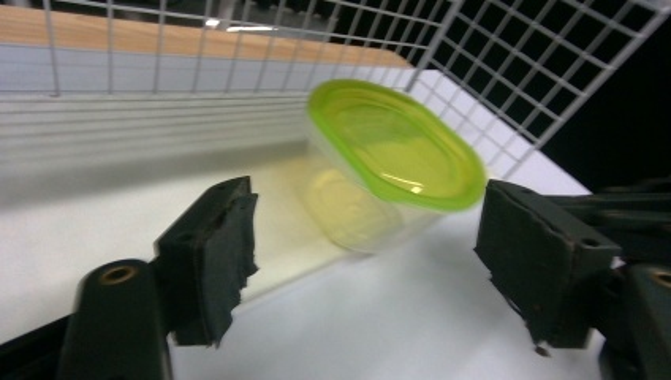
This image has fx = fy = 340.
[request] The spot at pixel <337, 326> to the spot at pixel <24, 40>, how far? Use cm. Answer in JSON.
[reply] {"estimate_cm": 28}
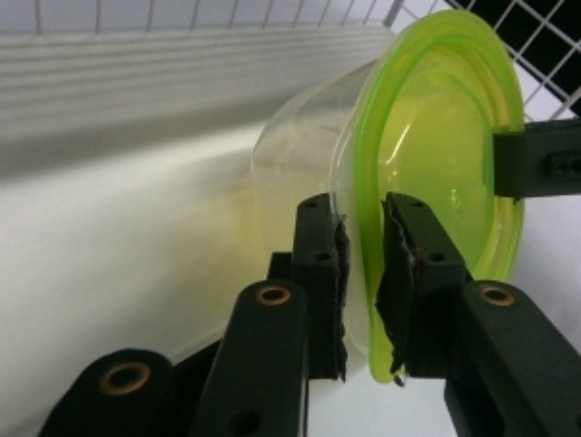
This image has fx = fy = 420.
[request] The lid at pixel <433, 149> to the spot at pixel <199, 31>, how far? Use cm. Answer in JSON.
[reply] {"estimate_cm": 17}
